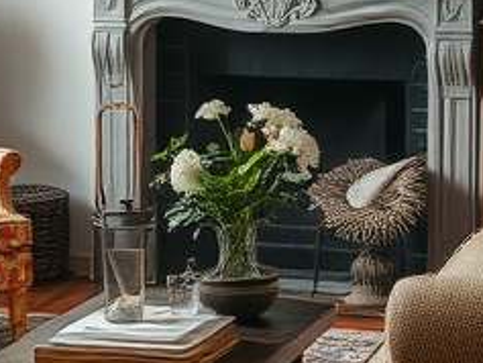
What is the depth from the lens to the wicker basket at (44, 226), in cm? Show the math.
Edges: (39, 184), (47, 284)
Actual size parallel to the image plane ≈ 38.4 cm
Size in the image = √((47 - 39)² + (284 - 184)²) = 100 px
Focal length ≈ 1830 px
Depth = focal length · actual size / size in the image = 1830 · 38.4 / 100 = 702.7 cm
